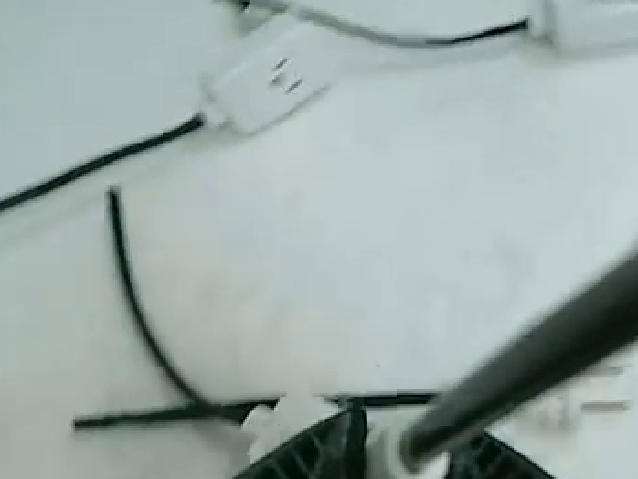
> Does a 4 cm opening suffice to grasp the plug at (286, 63) across its width?
yes
> Estimate the physical length of the plug at (286, 63) from the picture. Reply in plain English.
That's around 5.7 cm.
> Estimate depth: the plug at (286, 63). Reply in plain English.
The plug at (286, 63) sits about 31.2 cm away.
